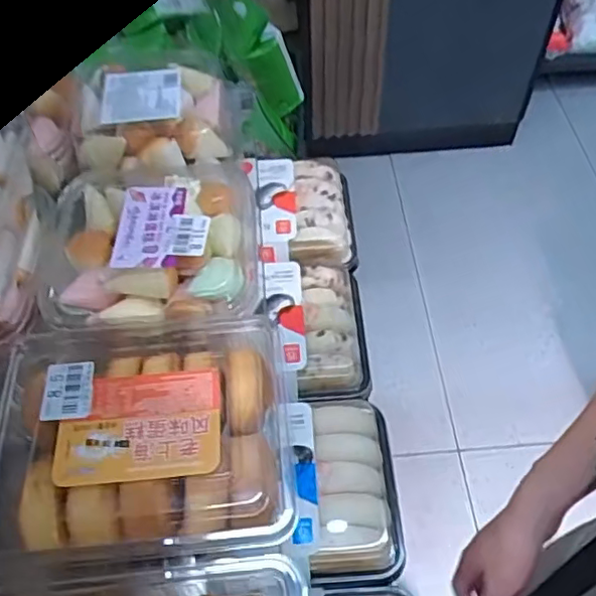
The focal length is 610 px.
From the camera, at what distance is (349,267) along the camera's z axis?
2.229 ft

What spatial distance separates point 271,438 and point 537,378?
1.720 m

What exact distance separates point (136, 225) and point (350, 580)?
1.078ft

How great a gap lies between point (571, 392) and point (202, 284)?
6.208ft

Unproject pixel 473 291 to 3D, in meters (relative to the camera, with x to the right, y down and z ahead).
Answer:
(0.557, -0.021, 1.922)

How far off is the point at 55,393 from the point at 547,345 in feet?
6.391

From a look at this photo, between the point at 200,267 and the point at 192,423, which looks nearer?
the point at 192,423

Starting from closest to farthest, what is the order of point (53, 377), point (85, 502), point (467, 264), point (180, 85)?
1. point (85, 502)
2. point (53, 377)
3. point (180, 85)
4. point (467, 264)

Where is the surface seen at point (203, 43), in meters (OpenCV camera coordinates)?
(-0.158, -0.427, 1.017)

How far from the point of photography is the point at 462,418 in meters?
1.947

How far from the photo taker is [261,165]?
690 mm

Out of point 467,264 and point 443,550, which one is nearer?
point 443,550

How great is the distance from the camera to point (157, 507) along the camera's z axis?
0.348 metres

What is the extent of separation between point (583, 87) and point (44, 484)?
1848mm

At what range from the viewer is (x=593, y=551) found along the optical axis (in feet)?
1.499

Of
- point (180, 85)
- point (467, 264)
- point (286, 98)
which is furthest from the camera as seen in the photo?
point (467, 264)

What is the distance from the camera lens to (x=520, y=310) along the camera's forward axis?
6.608 feet

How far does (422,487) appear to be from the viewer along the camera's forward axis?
122.9 centimetres

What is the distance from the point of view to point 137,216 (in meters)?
0.449

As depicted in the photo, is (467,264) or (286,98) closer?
(286,98)

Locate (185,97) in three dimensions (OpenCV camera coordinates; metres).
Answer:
(-0.100, -0.179, 0.541)

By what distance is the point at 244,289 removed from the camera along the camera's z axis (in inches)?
17.59

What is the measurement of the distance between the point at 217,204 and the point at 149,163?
8.3 centimetres
